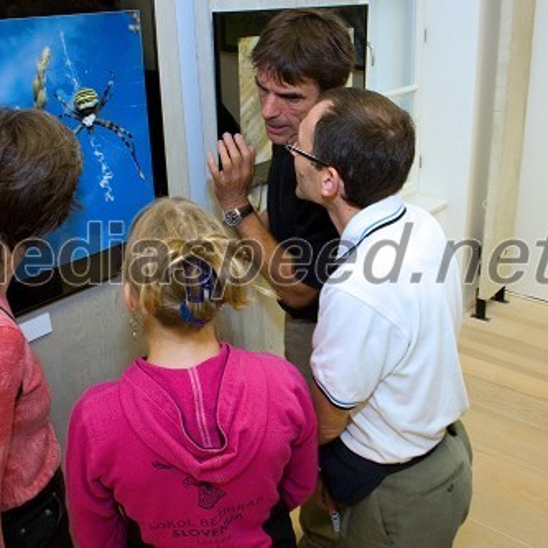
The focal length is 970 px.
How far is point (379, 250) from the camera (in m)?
2.054
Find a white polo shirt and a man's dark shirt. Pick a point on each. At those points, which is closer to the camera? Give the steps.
White polo shirt: at (390, 334), depth ≈ 202.5 cm
Man's dark shirt: at (298, 227), depth ≈ 252.0 cm
Compare the depths: 202.5 < 252.0
Answer: white polo shirt
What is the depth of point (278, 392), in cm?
195.1
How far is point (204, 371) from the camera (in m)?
1.906
